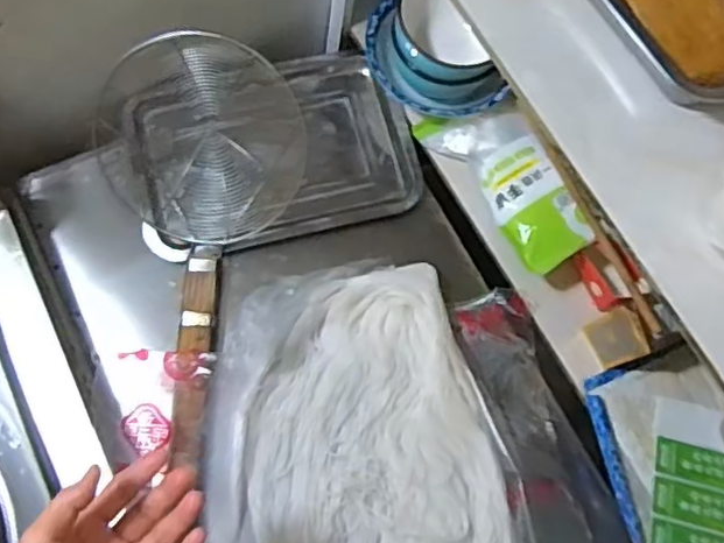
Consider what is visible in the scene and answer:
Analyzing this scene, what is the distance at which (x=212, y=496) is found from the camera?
0.676 m

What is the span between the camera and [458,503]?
68.8cm

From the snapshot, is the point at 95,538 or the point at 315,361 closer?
the point at 95,538

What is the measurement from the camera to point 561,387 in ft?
2.434

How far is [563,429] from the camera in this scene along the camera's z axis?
734 millimetres

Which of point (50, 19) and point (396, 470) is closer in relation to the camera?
point (50, 19)

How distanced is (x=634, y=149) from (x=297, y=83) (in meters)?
0.390

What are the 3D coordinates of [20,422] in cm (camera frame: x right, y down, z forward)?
(-30.2, 13.3, 61.4)

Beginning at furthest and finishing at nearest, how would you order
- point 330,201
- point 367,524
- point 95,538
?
point 330,201
point 367,524
point 95,538

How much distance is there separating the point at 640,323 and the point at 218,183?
16.94 inches

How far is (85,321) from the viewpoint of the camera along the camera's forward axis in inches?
28.02

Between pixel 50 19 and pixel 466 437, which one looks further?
pixel 466 437

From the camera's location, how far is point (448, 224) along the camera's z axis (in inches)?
30.74

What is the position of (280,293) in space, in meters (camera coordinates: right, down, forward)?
(-0.083, 0.021, 0.712)

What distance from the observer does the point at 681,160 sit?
23.40 inches

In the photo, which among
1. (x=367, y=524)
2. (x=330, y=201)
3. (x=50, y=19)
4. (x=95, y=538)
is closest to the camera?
(x=95, y=538)

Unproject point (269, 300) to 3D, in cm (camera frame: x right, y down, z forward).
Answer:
(-9.2, 2.8, 70.5)

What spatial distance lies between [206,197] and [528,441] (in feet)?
1.344

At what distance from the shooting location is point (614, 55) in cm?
59.9

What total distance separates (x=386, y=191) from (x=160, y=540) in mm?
440

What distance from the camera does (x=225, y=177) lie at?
744 mm

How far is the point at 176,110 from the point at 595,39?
40.9cm

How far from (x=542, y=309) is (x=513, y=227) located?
95mm
